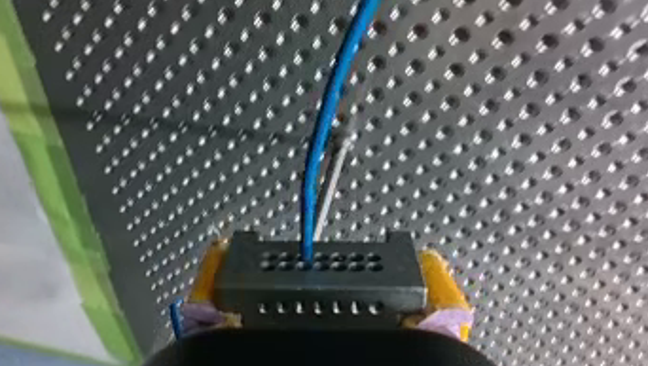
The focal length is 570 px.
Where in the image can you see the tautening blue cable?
(342, 80)

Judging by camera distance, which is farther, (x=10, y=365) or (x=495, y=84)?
(x=10, y=365)

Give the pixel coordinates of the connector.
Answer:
(319, 294)

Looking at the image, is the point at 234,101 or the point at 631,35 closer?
the point at 631,35

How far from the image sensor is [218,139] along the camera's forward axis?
36.3 centimetres

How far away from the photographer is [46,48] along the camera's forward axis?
344 mm

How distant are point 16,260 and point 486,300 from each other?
428 millimetres

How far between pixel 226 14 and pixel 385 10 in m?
0.084

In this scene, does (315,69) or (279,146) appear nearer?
(315,69)

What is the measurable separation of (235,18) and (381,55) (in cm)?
7.9

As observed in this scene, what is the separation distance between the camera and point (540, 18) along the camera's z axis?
264mm

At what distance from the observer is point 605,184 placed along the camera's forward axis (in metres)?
0.320

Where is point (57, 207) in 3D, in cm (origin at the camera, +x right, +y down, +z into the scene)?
(-21.5, 2.0, 45.8)

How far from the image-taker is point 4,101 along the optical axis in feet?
1.266

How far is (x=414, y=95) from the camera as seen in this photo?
312 mm

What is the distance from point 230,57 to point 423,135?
0.117m

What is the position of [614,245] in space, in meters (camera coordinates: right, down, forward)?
(0.175, 0.038, 0.348)

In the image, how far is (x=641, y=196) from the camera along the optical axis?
320 millimetres

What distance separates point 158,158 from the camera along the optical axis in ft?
1.276
